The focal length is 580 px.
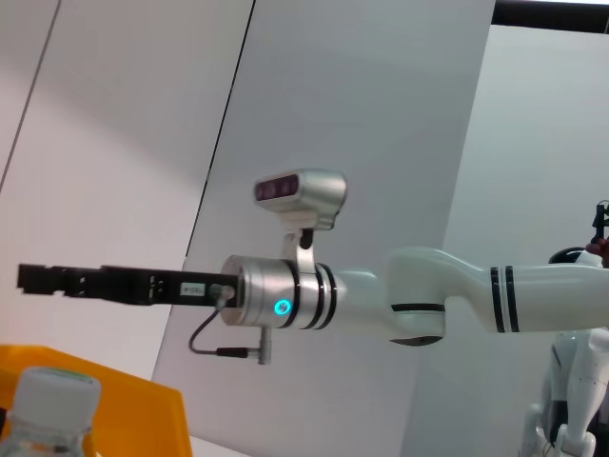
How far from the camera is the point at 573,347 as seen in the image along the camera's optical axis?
1769mm

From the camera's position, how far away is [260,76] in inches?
38.32

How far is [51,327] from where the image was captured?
0.685m

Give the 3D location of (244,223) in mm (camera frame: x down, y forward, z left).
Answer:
(-12, 932, 87)

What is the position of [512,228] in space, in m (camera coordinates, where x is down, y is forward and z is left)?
(-0.012, 2.442, -0.899)

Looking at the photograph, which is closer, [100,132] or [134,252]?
[100,132]

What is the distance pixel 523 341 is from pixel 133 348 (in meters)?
1.993

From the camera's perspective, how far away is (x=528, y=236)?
2.426 m

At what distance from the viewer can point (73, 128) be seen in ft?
2.152

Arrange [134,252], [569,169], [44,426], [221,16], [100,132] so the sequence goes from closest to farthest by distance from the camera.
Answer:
[44,426], [100,132], [134,252], [221,16], [569,169]

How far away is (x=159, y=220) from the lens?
2.785ft

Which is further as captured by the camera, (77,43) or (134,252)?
(134,252)

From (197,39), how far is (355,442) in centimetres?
63.4

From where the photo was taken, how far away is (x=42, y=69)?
1.967 ft

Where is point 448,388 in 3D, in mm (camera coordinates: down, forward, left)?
(667, 2455, -635)

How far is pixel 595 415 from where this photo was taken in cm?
180.0

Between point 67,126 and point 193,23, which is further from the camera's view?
point 193,23

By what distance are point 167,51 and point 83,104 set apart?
176 millimetres

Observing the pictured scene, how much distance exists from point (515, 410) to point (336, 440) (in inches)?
71.15

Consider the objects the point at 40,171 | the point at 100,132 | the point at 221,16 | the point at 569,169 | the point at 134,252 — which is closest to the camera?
the point at 40,171

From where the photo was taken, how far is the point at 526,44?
253.2 centimetres

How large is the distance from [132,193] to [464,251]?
6.374 ft

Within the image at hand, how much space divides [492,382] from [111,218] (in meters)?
2.086
